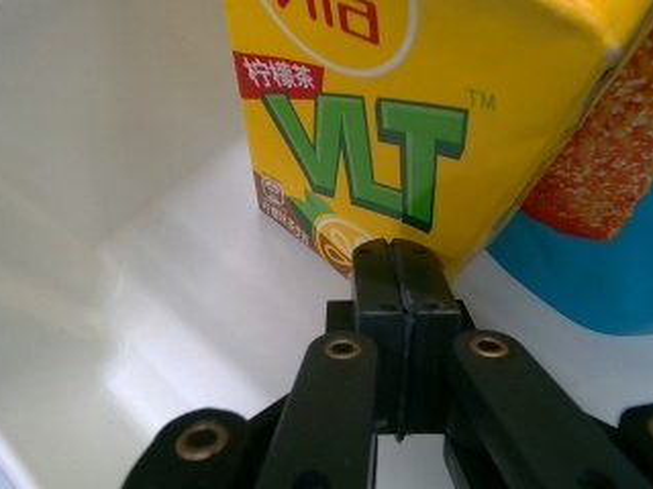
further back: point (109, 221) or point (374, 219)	point (109, 221)
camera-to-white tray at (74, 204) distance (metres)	0.127
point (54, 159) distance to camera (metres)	0.115
